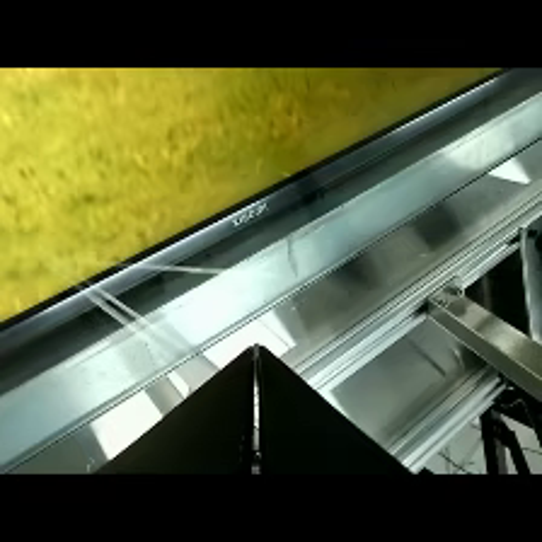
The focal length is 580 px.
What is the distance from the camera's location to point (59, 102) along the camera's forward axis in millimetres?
282

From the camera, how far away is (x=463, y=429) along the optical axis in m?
0.532

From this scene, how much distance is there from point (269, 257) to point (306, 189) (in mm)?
54

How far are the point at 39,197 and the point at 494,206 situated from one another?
1.212ft

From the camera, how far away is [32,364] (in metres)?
0.306

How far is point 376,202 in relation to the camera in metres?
0.414

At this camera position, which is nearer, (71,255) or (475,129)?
(71,255)

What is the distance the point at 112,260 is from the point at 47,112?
83mm

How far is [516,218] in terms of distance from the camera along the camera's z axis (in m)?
0.501

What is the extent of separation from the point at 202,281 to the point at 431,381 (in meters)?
0.251

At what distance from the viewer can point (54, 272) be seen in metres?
0.303

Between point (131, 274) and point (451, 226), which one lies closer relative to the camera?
point (131, 274)

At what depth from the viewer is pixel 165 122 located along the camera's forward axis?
1.036 ft

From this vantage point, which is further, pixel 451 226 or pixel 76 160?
pixel 451 226

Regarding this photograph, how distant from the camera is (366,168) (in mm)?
417

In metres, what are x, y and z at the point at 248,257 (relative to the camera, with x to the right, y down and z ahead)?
(-0.003, -0.014, 0.365)

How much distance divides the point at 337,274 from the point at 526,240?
8.14 inches

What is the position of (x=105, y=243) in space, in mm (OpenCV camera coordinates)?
(-80, -20, 314)

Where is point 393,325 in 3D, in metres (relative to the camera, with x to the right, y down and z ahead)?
(0.107, 0.034, 0.443)

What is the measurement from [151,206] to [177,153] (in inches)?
1.31

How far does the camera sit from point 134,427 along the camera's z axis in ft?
1.133
